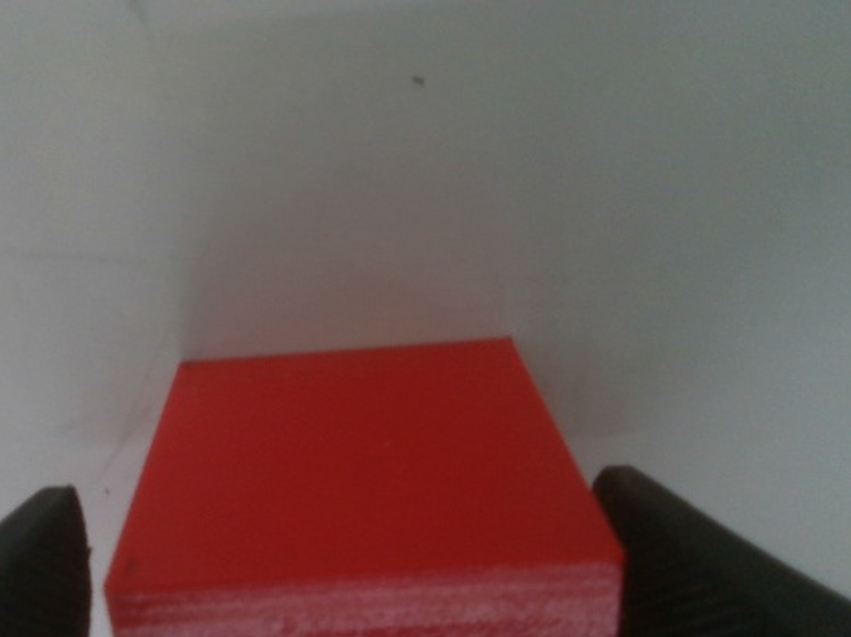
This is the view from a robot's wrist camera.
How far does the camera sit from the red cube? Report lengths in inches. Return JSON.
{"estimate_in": 4.0}
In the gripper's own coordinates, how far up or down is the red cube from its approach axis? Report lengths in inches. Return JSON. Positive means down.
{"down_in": -0.6}
